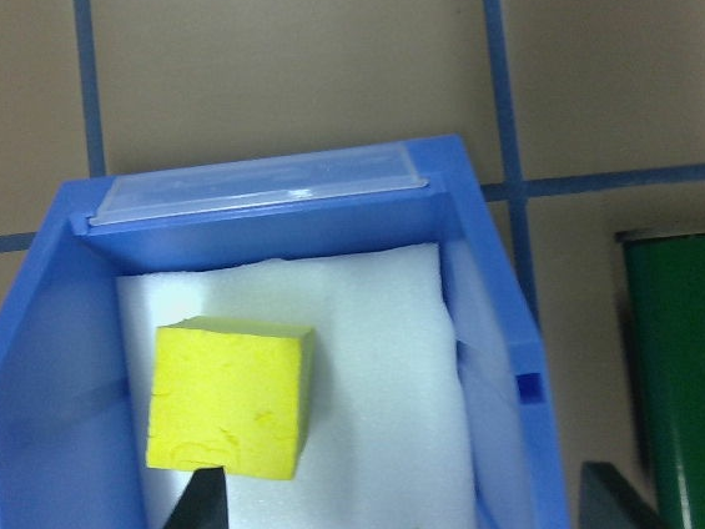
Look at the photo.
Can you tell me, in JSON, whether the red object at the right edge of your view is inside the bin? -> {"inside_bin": false, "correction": "The object at the right edge is green, not red."}
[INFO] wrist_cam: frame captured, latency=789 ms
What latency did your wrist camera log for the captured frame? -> 789 ms
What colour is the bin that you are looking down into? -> The bin is blue.
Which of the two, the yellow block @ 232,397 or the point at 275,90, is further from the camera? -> The point at 275,90
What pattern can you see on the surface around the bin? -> It has a grid of tan tiles separated by darker lines.
